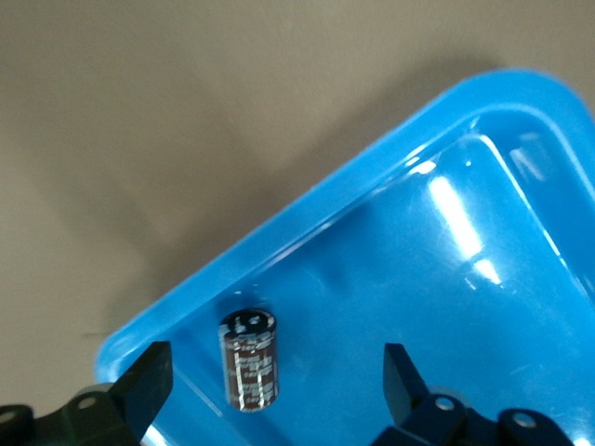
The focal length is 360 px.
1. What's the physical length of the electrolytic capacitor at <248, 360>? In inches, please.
About 2.1 inches, I think.
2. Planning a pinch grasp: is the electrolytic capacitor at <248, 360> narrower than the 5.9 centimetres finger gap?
Yes
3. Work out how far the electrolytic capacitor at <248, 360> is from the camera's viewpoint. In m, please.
About 0.181 metres from the camera.
